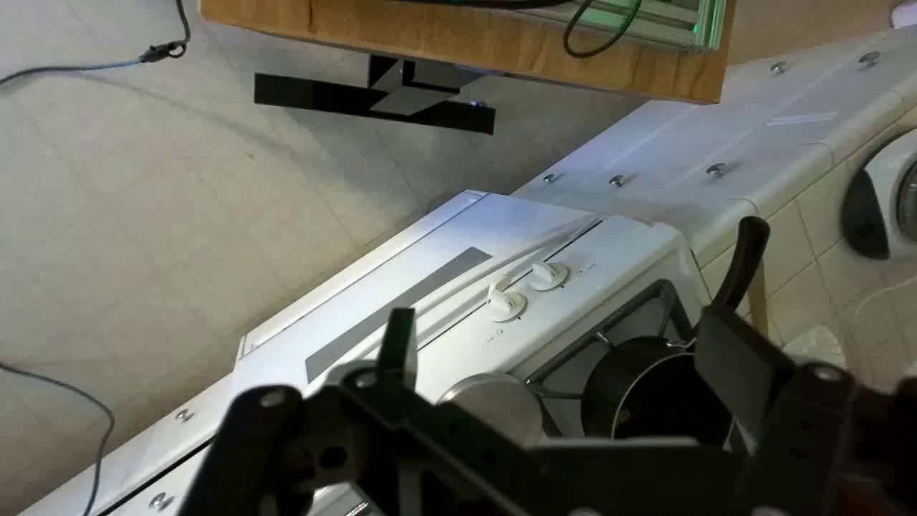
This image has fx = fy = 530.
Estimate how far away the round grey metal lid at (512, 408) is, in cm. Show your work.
Actual span ~ 12.0 cm
Edges: (460, 381), (541, 424)
Span in pixels = sqrt((541 - 460)**2 + (424 - 381)**2) = 92 px
Depth = focal length * actual span / span in pixels = 530 * 12.0 / 92 = 69.1 cm
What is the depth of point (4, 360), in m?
1.296
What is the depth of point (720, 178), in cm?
88.2
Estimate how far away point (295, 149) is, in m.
1.406
